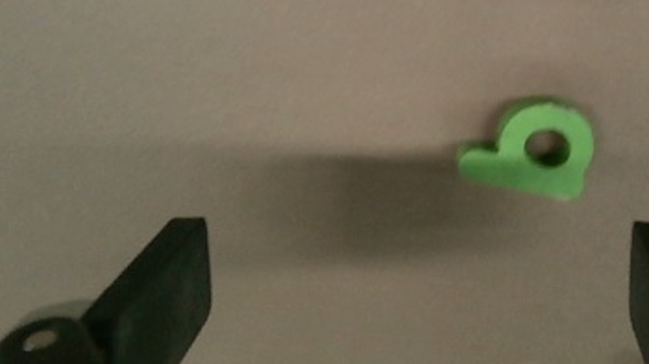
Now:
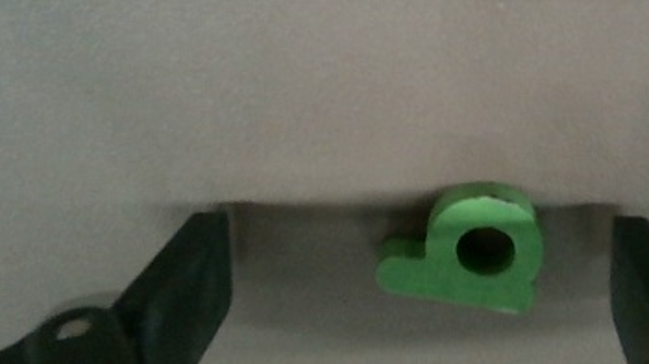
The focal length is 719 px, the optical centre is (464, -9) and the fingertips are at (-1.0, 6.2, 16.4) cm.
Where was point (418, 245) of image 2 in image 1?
[490, 144]
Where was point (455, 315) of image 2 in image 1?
[517, 203]
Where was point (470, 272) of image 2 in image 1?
[534, 165]
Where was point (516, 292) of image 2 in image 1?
[570, 182]
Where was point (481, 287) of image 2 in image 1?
[542, 178]
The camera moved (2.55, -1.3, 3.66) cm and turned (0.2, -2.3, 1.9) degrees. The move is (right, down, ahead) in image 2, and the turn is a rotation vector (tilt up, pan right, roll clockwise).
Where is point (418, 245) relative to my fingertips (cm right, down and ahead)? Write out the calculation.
Match in image 1: (490, 144)
Lens distortion: small
Without the rotation = (490, 144) rotated by (-0.2, 2.3, -1.9) degrees = (524, 146)
Parallax in x = 524 - 418 = 106 px
Pixels from centre = 524 - 464 = 60 px
Depth = (focal length * move right - pixels from centre * move ahead) / parallax = (719 * 2.55 - 60 * 3.66) / 106 = (1833.45 - 219.6) / 106 = 1613.85 / 106 = 15.2 cm
Right of the camera = (x - centre x) * depth / focal length = (418 - 464) * 15.2 / 719 = -1.0 cm
Down from the camera = (y - centre y) * depth / focal length = (245 - (-9)) * 15.2 / 719 = 5.4 cm
From the fingertips = (right, down, depth) - fingertips = (-1.0, 5.4, 15.2) - (-1.0, 6.2, 16.4) = (0.0, -0.8, -1.2) cm
Is that point where the fingertips would close? yes
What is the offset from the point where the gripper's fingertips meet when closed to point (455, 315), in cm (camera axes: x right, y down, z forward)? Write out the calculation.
Match in image 1: (517, 203)
Lens distortion: small
Without the rotation = (517, 203) rotated by (-0.2, 2.3, -1.9) degrees = (553, 204)
Parallax in y = 204 - 315 = -111 px
Pixels from centre = 204 - (-9) = 213 px
Depth = (focal length * move down - pixels from centre * move ahead) / parallax = (719 * (-1.3) - 213 * 3.66) / (-111) = (-934.7 - 779.58) / (-111) = -1714.28 / (-111) = 15.4 cm
Right of the camera = (x - centre x) * depth / focal length = (455 - 464) * 15.4 / 719 = -0.2 cm
Down from the camera = (y - centre y) * depth / focal length = (315 - (-9)) * 15.4 / 719 = 6.9 cm
From the fingertips = (right, down, depth) - fingertips = (-0.2, 6.9, 15.4) - (-1.0, 6.2, 16.4) = (0.8, 0.7, -1.0) cm
Is that point where the fingertips would close? yes
